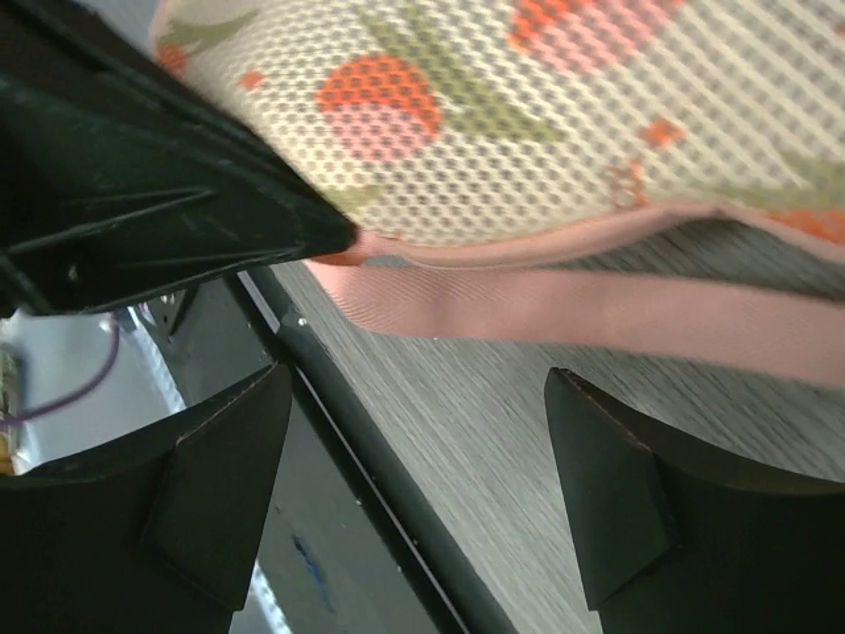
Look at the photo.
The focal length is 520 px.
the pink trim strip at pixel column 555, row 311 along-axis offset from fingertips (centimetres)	3.4
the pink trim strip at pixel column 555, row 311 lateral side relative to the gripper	right
